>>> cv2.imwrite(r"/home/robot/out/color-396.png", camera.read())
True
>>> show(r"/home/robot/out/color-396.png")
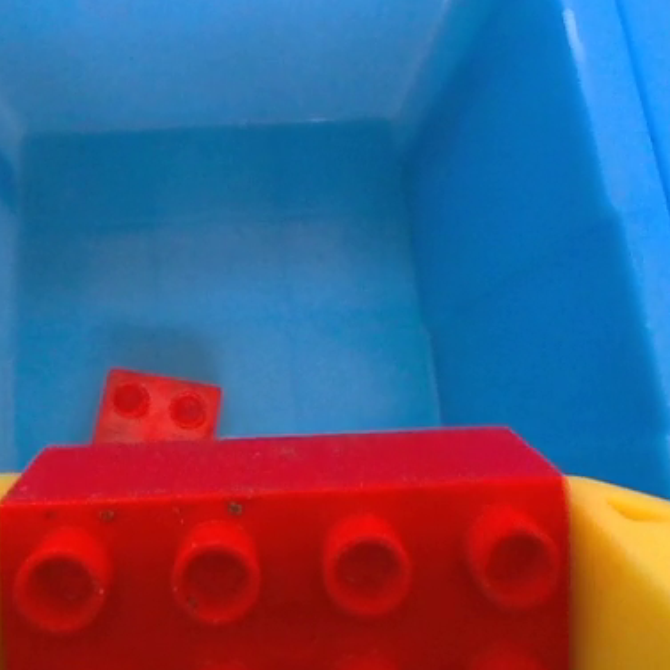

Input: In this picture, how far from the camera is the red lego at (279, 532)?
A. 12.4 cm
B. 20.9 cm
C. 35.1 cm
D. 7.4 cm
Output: D. 7.4 cm
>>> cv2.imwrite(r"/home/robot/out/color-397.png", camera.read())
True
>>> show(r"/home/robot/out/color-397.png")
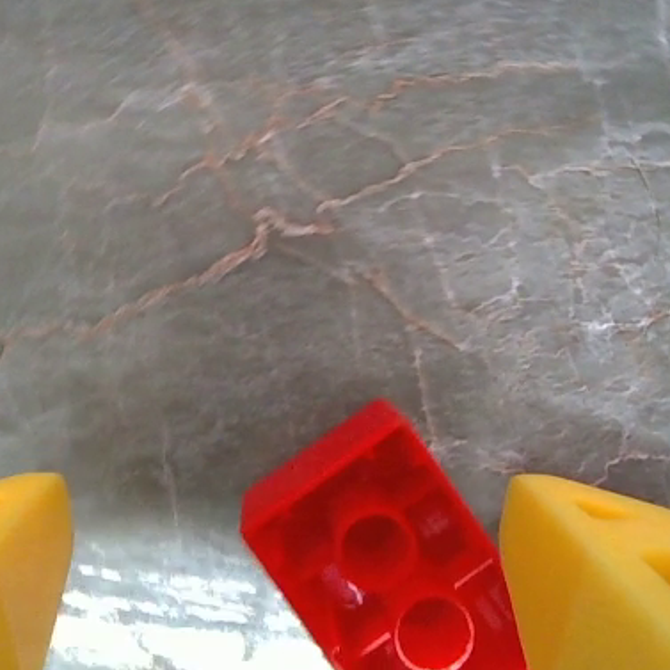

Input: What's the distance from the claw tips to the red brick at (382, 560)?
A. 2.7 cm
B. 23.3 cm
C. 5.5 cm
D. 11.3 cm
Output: A. 2.7 cm
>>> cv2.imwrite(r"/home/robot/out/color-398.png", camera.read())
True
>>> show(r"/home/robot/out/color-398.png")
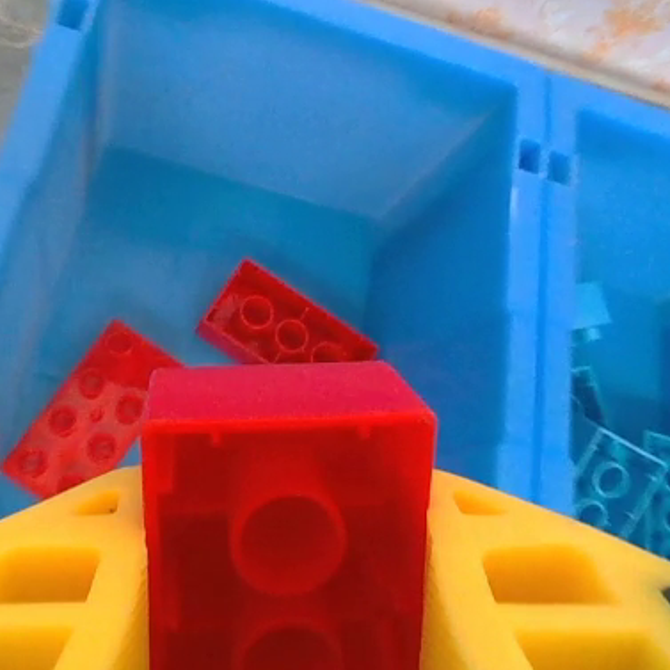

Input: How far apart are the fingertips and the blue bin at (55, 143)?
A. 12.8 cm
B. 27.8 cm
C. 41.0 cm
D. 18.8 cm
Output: A. 12.8 cm
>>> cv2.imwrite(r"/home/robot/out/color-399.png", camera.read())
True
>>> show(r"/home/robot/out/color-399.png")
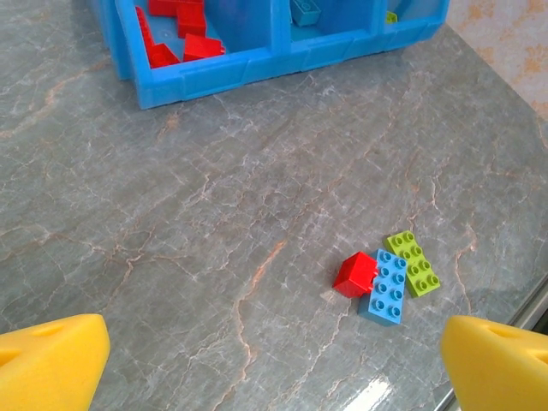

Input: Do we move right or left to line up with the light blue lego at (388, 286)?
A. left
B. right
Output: B. right
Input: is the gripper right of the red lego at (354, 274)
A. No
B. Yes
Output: A. No
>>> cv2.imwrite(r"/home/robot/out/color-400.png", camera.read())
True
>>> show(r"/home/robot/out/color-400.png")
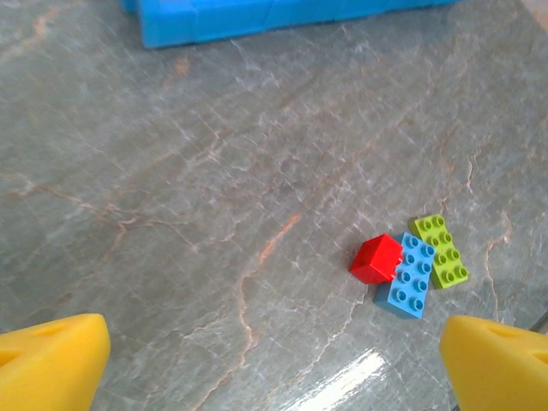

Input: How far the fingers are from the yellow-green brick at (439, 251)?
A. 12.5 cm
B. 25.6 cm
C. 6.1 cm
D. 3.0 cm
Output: B. 25.6 cm
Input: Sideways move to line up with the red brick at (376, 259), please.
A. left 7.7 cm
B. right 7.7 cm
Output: B. right 7.7 cm
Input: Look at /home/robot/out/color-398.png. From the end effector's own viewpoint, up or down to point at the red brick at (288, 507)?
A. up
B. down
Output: A. up
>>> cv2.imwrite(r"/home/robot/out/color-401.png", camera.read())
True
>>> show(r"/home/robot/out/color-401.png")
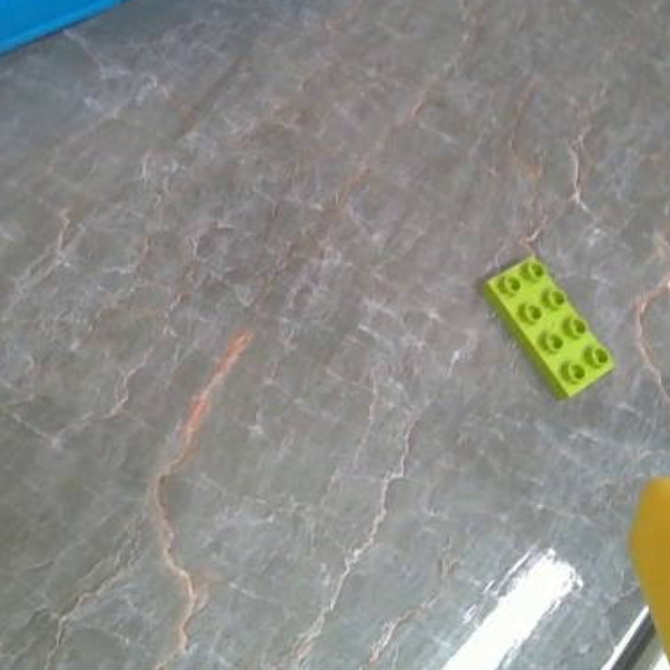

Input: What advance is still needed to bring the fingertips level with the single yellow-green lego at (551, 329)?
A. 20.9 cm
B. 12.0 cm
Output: A. 20.9 cm
